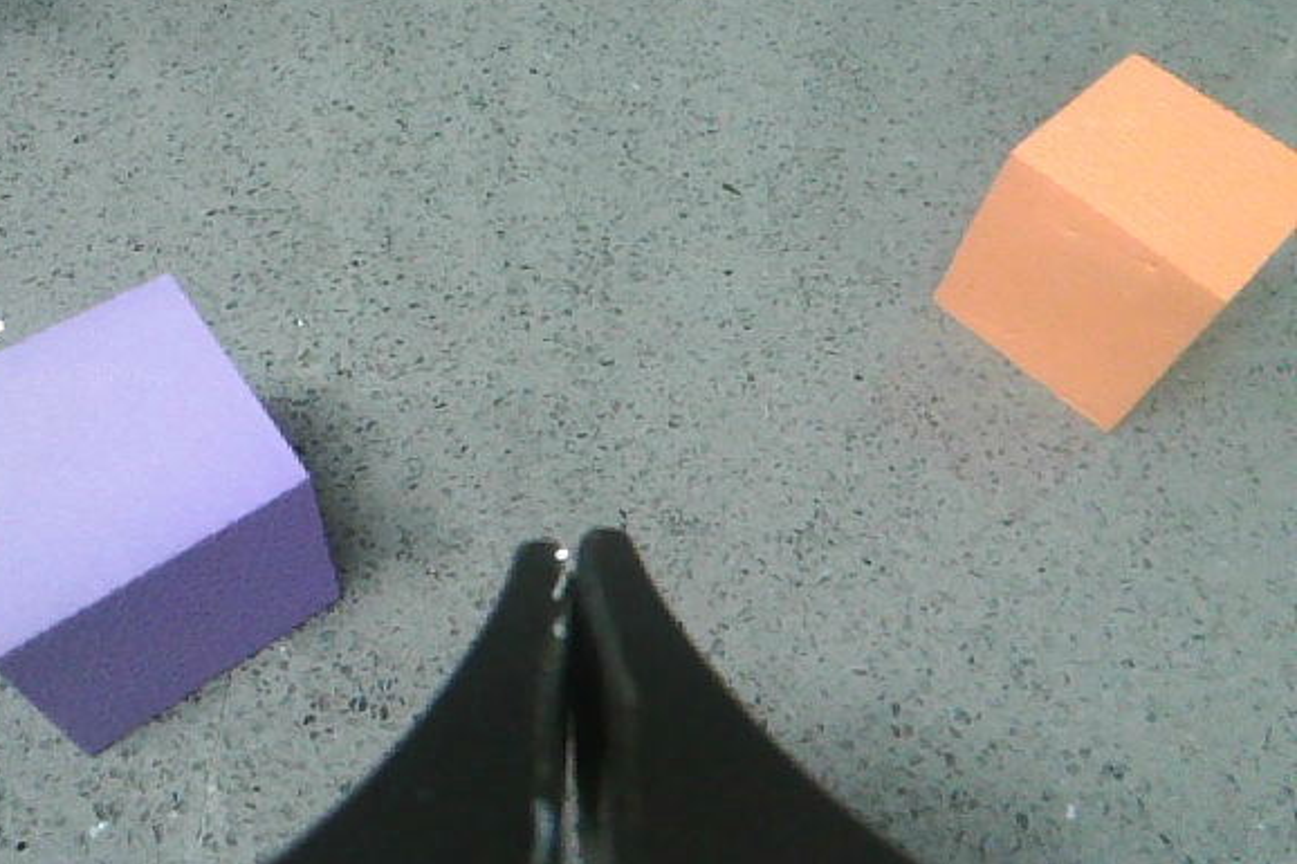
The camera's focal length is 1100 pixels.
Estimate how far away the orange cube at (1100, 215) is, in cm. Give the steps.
Actual size ≈ 5.9 cm
Edge pixels: (1015, 150), (1221, 308)
Apparent size = sqrt((1221 - 1015)^2 + (308 - 150)^2) = 260 px
Depth = focal length * actual size / apparent size = 1100 * 5.9 / 260 = 25.0 cm
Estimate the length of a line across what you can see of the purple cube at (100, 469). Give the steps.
Actual size ≈ 8.1 cm
Edge pixels: (37, 336), (202, 682)
Apparent size = sqrt((202 - 37)^2 + (682 - 336)^2) = 383 px
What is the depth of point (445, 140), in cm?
34.8
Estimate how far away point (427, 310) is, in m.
0.309
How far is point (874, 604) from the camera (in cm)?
26.9
